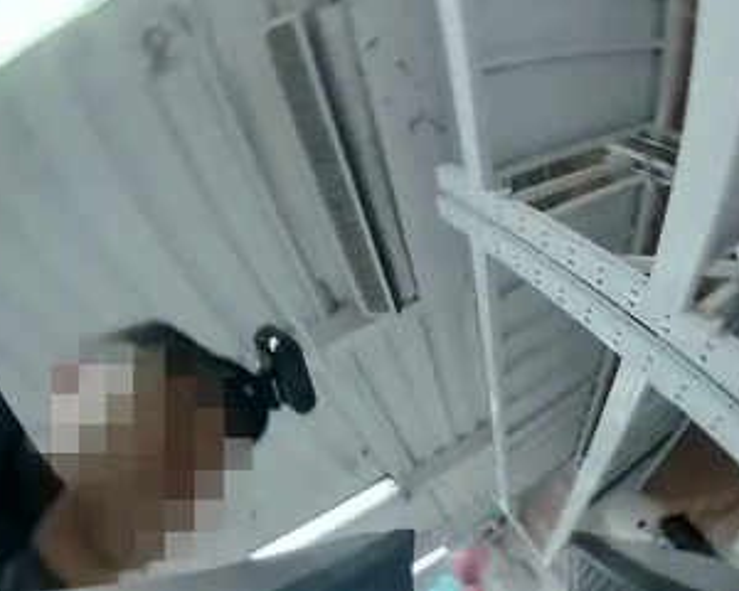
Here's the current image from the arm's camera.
Depth reading at the rack uprights at (671, 348) (m)? If something is missing from the image, reply "n/a".
=> Approximately 0.38 metres
